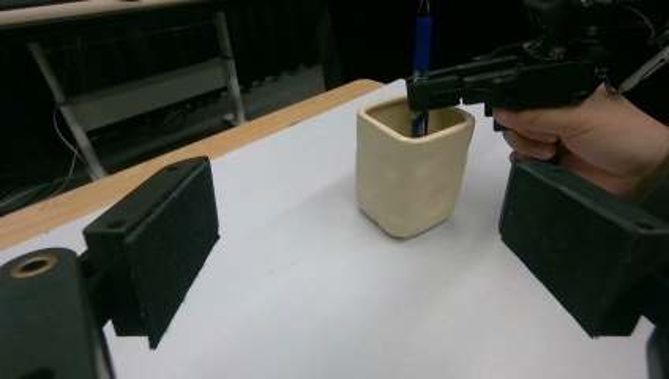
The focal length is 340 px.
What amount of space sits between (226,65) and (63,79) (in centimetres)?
73.7

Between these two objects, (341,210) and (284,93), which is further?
(284,93)

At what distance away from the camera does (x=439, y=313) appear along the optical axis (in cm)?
26.0

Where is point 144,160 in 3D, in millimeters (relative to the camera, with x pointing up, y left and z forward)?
(151, 968, 1735)

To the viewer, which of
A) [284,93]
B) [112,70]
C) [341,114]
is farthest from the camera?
[284,93]

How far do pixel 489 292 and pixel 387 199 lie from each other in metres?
0.111

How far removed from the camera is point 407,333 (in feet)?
0.813

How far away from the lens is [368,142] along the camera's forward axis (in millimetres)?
295

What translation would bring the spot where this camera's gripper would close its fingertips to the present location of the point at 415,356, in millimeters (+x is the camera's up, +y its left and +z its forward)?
(-119, -51, 127)

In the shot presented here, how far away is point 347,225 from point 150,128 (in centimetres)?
205.8

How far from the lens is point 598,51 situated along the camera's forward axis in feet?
0.782

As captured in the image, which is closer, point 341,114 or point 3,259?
point 3,259

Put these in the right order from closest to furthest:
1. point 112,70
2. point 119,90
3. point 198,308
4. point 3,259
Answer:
1. point 198,308
2. point 3,259
3. point 119,90
4. point 112,70

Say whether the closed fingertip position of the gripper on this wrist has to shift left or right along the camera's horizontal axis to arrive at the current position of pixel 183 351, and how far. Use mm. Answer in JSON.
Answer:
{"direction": "left", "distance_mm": 113}

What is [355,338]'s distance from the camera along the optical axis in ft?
0.810

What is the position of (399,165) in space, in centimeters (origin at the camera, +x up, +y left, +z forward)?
(2.0, -5.2, 27.2)

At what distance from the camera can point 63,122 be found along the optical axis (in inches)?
60.95

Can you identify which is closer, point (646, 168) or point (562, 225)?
point (562, 225)

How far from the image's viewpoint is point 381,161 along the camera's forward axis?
0.289 m

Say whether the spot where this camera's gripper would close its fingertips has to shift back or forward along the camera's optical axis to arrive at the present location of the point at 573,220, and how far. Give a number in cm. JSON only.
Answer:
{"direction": "back", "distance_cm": 3.1}

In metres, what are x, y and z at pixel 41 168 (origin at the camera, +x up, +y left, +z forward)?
(0.094, 1.269, 1.472)

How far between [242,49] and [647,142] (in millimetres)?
2382

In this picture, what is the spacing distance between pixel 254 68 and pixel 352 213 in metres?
2.308

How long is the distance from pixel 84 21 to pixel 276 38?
1.702 metres

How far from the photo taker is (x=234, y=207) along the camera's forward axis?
375mm

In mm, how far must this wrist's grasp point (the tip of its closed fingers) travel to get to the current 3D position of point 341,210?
255

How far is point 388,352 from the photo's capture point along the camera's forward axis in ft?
0.778
